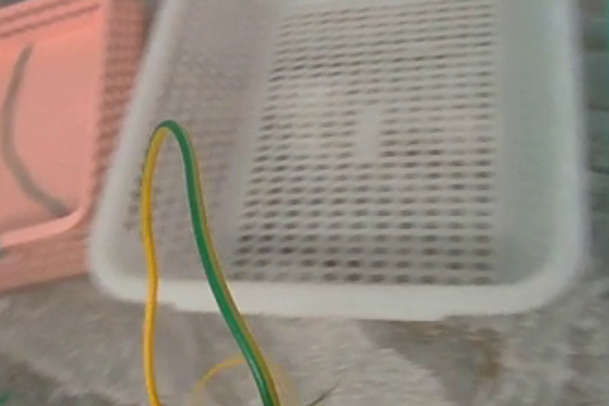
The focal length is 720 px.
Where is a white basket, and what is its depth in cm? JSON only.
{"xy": [364, 47], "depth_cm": 56.4}
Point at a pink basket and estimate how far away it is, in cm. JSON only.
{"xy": [11, 71], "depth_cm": 68.9}
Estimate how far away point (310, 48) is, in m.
0.581
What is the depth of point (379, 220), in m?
0.480
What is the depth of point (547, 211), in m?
0.363
